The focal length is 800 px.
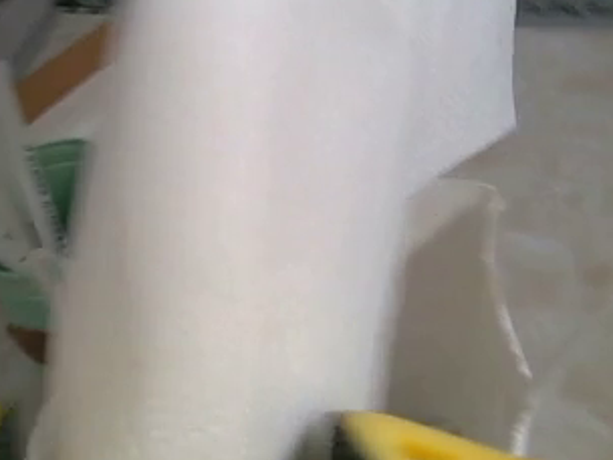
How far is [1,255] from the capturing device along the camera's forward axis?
0.430 m

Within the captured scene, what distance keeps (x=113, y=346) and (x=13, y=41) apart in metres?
0.817

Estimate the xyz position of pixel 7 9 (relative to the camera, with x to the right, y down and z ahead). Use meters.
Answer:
(-0.320, -0.237, 0.799)

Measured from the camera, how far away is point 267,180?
0.308ft

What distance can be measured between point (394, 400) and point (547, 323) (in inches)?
9.11

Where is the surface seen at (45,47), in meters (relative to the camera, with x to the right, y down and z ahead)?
(-0.283, -0.199, 0.823)

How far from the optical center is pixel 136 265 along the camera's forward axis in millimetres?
85

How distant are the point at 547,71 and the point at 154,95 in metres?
0.666

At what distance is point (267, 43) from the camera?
9.3 cm

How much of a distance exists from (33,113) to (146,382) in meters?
0.660

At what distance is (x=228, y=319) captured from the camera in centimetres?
9.1

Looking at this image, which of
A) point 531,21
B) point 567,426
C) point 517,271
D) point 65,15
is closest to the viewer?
point 567,426

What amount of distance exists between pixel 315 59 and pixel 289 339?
35 mm

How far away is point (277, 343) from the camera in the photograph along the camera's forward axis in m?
0.097

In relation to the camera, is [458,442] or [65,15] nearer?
[458,442]

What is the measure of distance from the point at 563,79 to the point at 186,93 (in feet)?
2.161

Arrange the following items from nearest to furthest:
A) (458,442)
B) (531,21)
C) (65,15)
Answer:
(458,442)
(531,21)
(65,15)

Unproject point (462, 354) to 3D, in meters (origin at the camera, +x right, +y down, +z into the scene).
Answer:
(0.051, 0.041, 0.285)

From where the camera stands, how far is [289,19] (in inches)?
3.77

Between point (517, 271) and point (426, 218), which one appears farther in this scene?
point (517, 271)

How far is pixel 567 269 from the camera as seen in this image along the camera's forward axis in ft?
1.871

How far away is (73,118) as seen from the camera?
695 mm

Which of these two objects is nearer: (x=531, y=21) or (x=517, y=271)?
(x=517, y=271)
